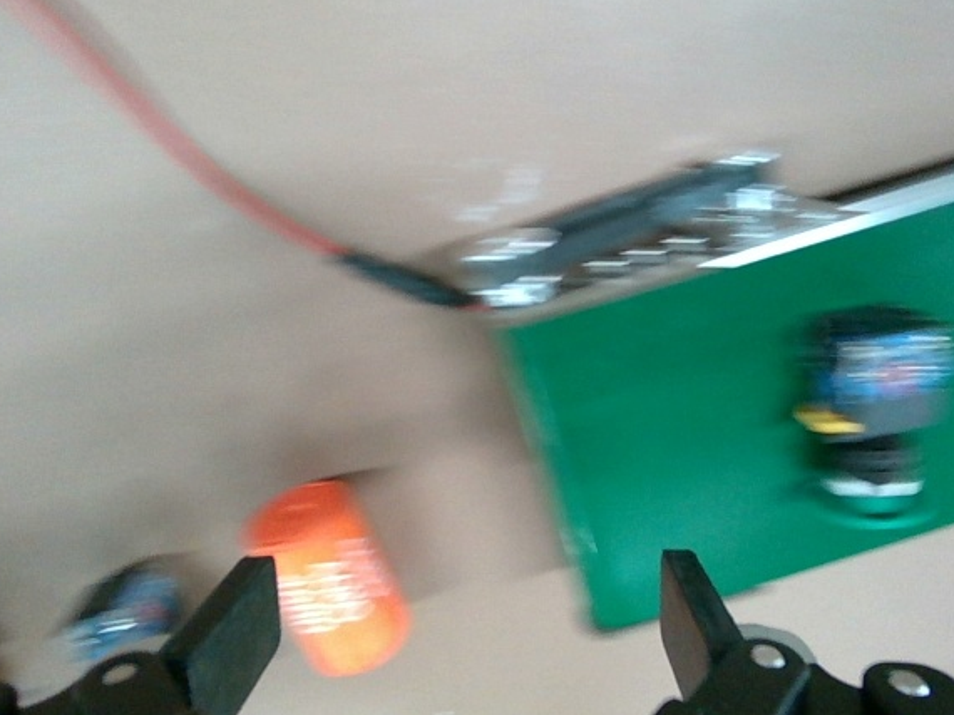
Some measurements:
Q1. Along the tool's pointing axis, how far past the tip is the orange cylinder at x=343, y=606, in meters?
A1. Roughly 0.121 m.

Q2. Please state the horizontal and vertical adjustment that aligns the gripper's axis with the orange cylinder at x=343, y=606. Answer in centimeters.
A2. Move the gripper 6.7 cm to the left and 7.7 cm down.

